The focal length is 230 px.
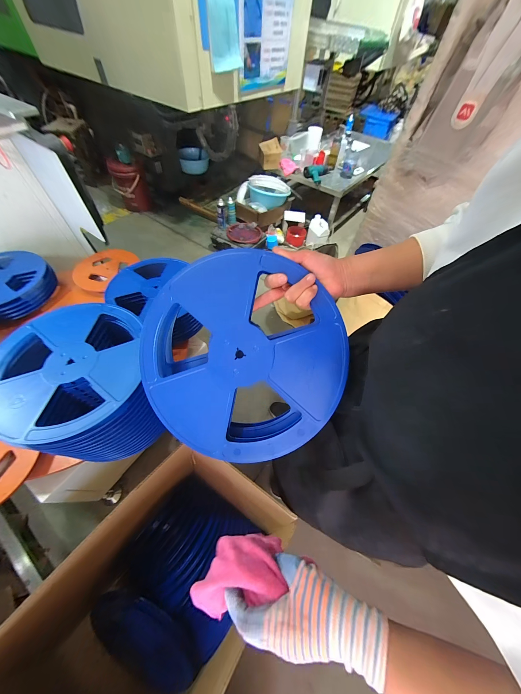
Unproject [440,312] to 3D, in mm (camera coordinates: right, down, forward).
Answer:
(156, -30, 198)

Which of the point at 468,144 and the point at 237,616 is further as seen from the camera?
the point at 468,144

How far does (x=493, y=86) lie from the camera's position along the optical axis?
58.3cm

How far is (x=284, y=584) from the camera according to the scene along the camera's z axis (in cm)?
26.2

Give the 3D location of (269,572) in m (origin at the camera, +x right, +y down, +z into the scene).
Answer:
(0.011, 0.265, 0.268)

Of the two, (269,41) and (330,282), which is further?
(269,41)

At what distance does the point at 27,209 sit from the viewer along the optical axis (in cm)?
100.6

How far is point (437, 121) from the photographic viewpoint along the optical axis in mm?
677

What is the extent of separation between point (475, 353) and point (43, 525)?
1.517 meters

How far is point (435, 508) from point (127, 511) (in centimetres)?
68.3

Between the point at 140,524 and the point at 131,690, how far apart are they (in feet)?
1.779

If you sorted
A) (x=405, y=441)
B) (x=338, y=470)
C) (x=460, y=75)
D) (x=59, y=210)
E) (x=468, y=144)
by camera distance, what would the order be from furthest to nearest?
1. (x=59, y=210)
2. (x=468, y=144)
3. (x=460, y=75)
4. (x=338, y=470)
5. (x=405, y=441)

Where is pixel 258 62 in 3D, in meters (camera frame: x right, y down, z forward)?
(-0.015, -2.157, 1.723)

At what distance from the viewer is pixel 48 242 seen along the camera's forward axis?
1134mm

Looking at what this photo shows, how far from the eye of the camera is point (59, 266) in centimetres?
122.9

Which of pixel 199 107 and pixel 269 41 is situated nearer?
pixel 199 107

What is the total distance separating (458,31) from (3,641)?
5.529 feet

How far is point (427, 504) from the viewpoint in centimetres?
15.9

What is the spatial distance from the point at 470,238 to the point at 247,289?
263mm

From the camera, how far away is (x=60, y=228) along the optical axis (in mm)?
1122

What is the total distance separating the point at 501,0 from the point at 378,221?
19.71 inches

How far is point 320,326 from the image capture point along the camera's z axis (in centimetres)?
33.9

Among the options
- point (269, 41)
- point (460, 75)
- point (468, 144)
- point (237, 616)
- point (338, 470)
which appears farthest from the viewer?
point (269, 41)
